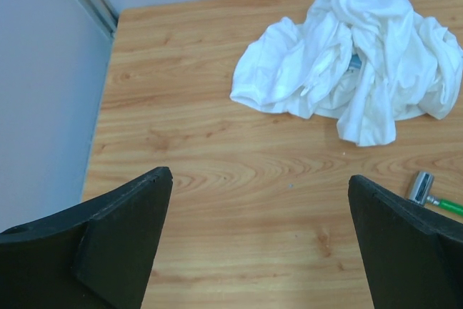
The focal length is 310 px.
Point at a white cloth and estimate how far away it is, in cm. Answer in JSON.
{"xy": [381, 51], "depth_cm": 36.4}
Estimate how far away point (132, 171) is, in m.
0.430
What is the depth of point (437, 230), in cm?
8.1
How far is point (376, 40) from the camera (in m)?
0.366
